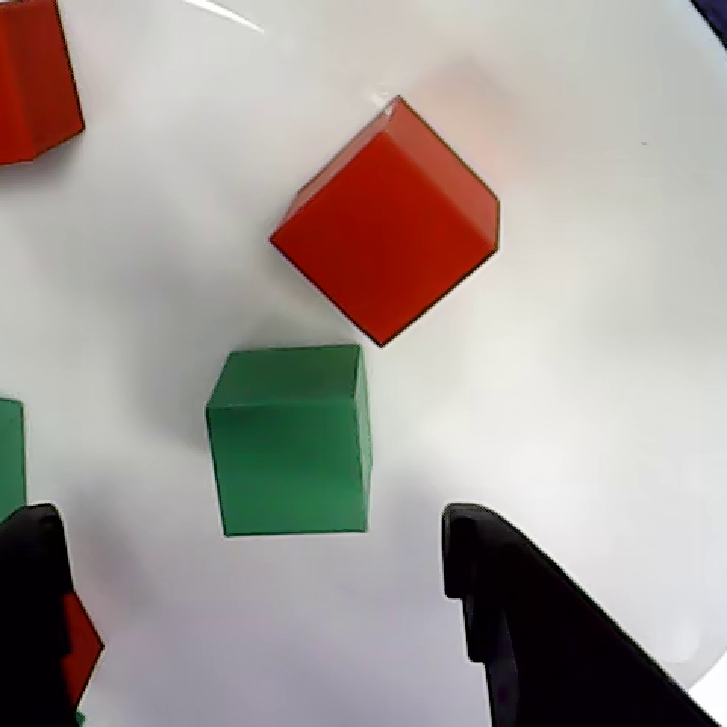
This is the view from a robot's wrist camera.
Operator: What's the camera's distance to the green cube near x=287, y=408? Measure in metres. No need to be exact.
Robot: Roughly 0.11 m from the viewpoint.
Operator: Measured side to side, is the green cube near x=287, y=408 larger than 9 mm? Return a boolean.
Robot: True
